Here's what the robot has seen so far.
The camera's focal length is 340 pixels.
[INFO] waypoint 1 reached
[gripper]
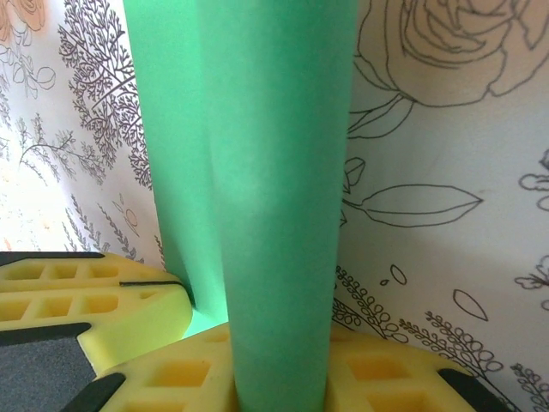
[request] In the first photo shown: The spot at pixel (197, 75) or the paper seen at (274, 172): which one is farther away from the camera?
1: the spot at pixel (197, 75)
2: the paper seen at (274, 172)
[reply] 1
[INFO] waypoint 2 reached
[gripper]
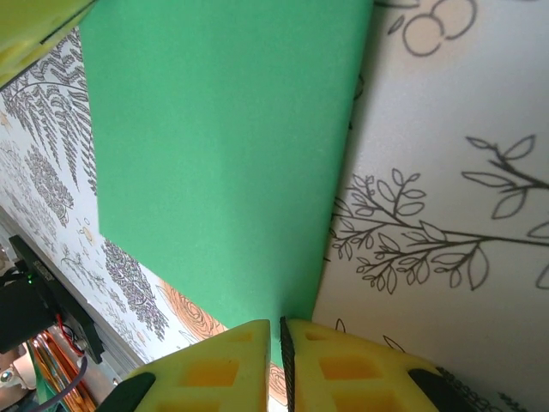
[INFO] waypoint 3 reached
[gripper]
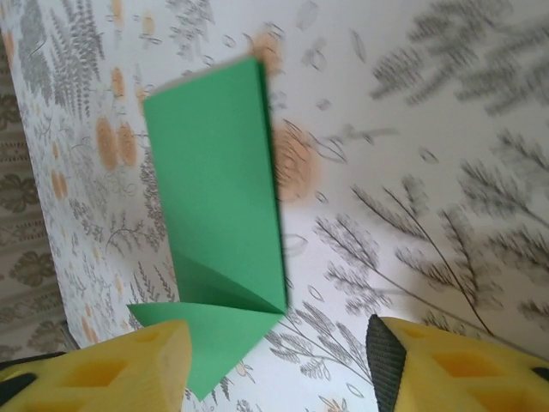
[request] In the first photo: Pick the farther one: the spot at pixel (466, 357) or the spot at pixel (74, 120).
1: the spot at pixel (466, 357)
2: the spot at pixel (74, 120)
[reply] 2
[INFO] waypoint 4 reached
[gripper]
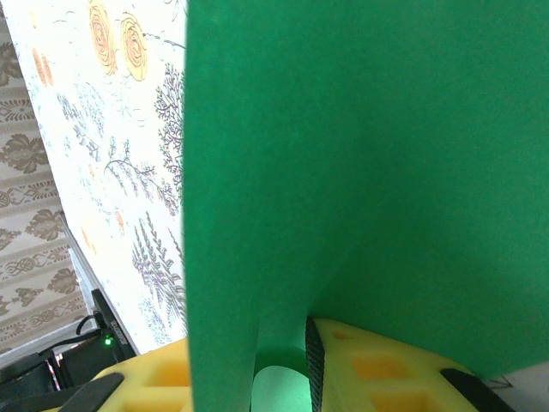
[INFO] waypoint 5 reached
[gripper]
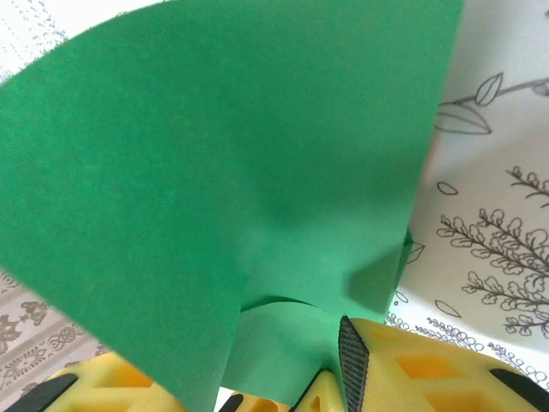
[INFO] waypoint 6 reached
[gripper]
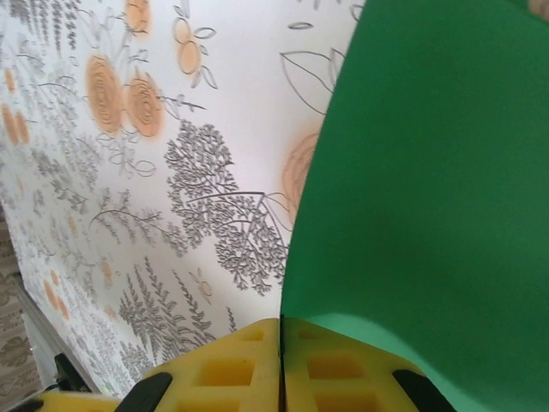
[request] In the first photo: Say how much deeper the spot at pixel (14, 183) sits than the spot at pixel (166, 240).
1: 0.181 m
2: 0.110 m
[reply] 2
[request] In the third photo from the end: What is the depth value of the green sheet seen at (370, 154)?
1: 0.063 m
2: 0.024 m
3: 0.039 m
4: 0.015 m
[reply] 1
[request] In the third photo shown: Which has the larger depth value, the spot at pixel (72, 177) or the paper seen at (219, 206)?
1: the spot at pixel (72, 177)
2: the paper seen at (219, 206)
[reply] 1
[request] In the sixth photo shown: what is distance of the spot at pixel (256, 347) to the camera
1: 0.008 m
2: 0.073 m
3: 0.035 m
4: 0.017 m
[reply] 2
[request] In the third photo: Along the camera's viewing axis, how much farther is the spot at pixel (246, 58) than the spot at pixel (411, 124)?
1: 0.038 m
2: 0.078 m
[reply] 1
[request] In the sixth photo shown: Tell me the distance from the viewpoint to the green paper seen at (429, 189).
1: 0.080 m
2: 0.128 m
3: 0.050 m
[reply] 1
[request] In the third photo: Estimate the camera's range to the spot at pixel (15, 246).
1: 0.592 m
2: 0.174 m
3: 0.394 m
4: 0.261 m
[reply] 1
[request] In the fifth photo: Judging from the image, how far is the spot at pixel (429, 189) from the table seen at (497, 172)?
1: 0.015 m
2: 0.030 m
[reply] 1
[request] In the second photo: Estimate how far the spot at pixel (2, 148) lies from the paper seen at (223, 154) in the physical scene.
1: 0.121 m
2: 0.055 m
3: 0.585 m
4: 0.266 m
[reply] 4
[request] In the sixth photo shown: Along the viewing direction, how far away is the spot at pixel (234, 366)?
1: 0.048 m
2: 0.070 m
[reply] 2
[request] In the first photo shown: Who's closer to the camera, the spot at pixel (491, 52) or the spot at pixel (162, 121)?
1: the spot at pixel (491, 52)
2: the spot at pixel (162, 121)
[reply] 1
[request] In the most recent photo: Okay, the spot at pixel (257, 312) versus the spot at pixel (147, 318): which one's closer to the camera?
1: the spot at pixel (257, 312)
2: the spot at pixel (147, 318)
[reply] 1
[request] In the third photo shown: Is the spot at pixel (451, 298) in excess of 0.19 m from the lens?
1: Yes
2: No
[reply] 2
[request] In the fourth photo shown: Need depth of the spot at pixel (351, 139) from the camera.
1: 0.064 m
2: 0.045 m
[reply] 1
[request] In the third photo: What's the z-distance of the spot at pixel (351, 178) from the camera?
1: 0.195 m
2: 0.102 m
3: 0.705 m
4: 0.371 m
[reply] 2
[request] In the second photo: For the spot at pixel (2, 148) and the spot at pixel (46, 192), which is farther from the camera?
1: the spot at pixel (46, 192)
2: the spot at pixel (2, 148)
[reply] 2
